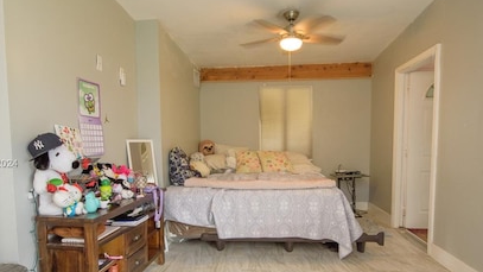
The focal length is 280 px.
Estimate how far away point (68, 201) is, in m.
1.57
